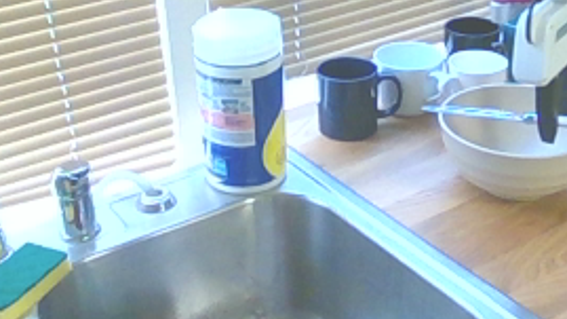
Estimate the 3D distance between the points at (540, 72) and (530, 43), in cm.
3.2
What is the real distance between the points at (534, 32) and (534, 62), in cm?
3.1
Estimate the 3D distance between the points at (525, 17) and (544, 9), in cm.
3.4
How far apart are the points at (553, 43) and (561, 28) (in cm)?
3.0
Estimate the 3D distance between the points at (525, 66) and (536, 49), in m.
0.022
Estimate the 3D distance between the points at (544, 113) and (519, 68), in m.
0.093
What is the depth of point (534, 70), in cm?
85.0
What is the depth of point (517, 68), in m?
0.861
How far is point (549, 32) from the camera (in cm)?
84.1
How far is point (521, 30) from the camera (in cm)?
85.0
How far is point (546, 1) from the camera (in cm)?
86.2
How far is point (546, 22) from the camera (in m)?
0.836
